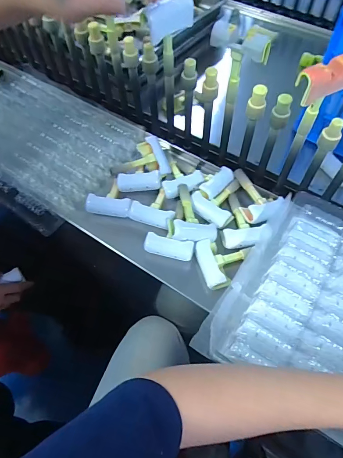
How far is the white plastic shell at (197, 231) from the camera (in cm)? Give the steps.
Edges: (173, 229), (217, 235)
Real size ≈ 6.9 cm
Size in the image = sqrt((217 - 173)^2 + (235 - 229)^2) = 44 px
Focal length ≈ 320 px
Depth = focal length * real size / size in the image = 320 * 6.9 / 44 = 50.2 cm
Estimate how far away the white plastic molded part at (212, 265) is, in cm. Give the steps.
Edges: (197, 241), (220, 288)
Real size ≈ 7.9 cm
Size in the image = sqrt((220 - 197)^2 + (288 - 241)^2) = 52 px
Depth = focal length * real size / size in the image = 320 * 7.9 / 52 = 48.6 cm
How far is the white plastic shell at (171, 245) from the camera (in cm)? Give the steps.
Edges: (144, 241), (193, 253)
Real size ≈ 8.0 cm
Size in the image = sqrt((193 - 144)^2 + (253 - 241)^2) = 50 px
Depth = focal length * real size / size in the image = 320 * 8.0 / 50 = 51.2 cm
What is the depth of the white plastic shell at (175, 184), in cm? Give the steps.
Edges: (164, 191), (204, 177)
Real size ≈ 7.5 cm
Size in the image = sqrt((204 - 164)^2 + (191 - 177)^2) = 42 px
Depth = focal length * real size / size in the image = 320 * 7.5 / 42 = 57.1 cm
